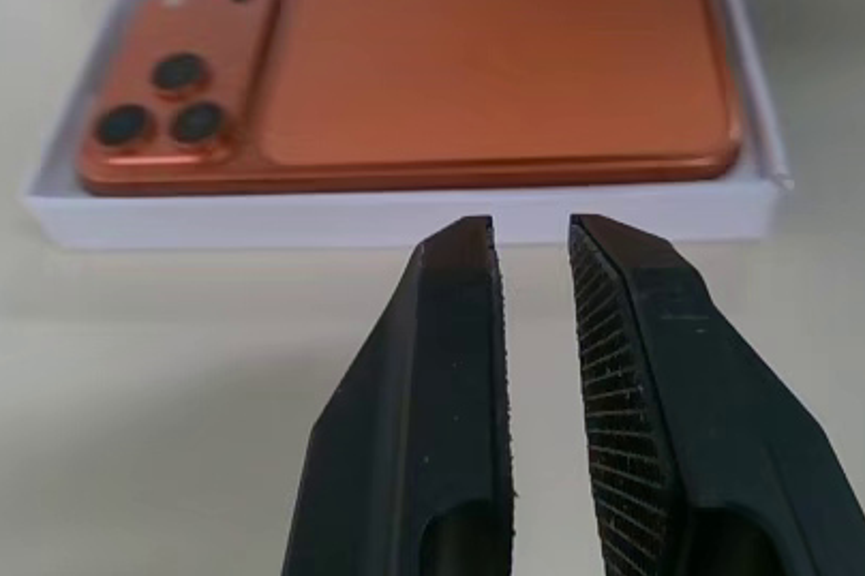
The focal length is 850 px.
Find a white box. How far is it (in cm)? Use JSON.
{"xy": [735, 206], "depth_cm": 19.6}
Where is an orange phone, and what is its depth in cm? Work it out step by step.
Pixel: (283, 58)
Edge pixels: (98, 91), (729, 66)
Span in the image = √((729 − 98)² + (91 − 66)²) = 631 px
Real span ≈ 15.9 cm
Depth = focal length × real span ÷ span in the image = 850 × 15.9 ÷ 631 = 21.4 cm
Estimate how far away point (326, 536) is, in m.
0.058
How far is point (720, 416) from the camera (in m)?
0.063
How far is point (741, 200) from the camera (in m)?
0.194
